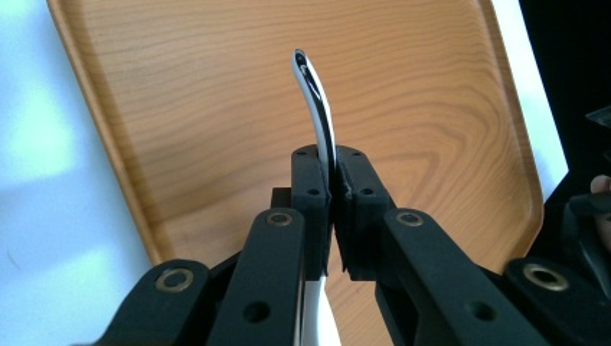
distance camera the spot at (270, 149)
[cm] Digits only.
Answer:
14.5
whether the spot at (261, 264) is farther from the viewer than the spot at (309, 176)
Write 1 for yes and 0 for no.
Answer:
0
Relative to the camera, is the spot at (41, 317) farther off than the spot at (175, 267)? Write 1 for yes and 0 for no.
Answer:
1
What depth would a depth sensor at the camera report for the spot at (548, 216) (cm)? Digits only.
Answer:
37.9
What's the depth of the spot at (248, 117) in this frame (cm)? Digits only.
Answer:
14.0
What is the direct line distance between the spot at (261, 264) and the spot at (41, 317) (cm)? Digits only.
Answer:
8.1
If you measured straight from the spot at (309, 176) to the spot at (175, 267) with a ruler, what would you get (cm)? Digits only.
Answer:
4.5
